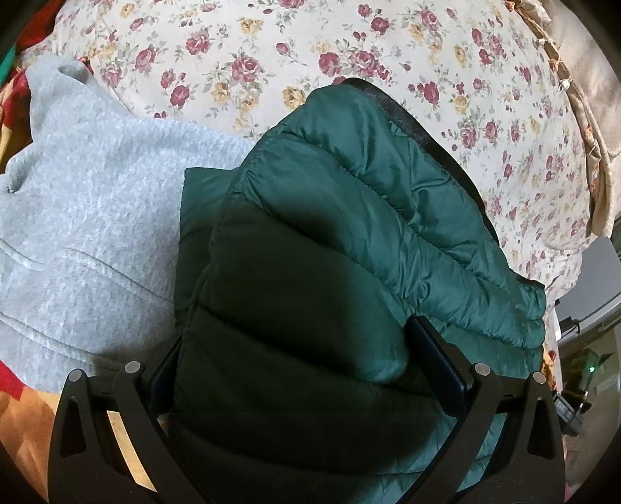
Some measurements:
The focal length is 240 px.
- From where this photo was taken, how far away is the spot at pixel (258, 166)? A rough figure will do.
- It's about 92 millimeters away.
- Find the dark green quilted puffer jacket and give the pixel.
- (349, 233)
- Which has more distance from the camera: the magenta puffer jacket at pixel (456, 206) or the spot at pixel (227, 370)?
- I don't see a magenta puffer jacket.
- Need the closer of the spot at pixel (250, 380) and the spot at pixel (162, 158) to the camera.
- I'd say the spot at pixel (250, 380).
